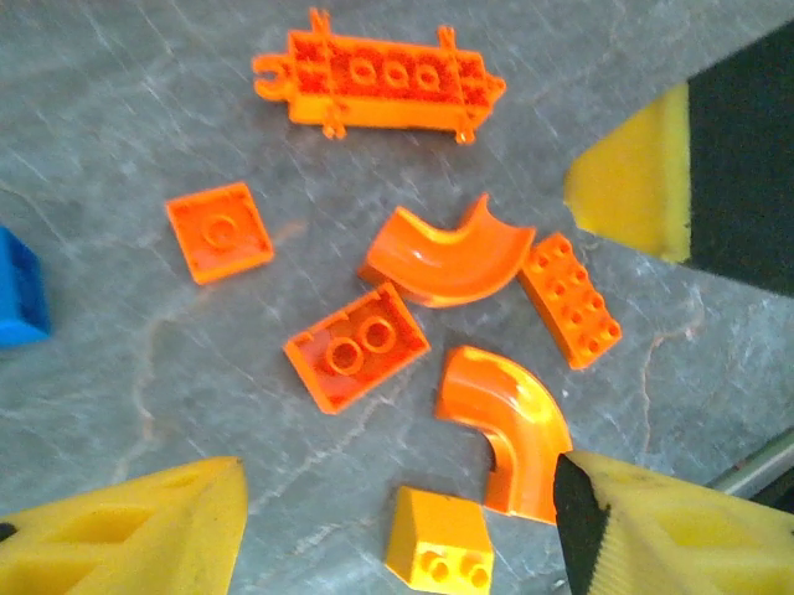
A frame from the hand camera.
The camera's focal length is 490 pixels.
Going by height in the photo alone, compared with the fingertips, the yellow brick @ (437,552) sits lower.
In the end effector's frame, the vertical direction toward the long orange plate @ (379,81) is up.
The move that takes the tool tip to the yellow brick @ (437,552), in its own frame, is 0.015m to the right, 0.087m down and 0.049m forward.
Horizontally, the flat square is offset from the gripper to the left.
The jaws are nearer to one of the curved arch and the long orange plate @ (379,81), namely the curved arch.
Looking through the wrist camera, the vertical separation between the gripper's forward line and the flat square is 0.012m up.
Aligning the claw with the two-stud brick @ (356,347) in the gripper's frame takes 0.016m to the left and 0.028m down.
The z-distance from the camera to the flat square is 0.193m.
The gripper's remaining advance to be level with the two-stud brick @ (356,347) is 0.093m.
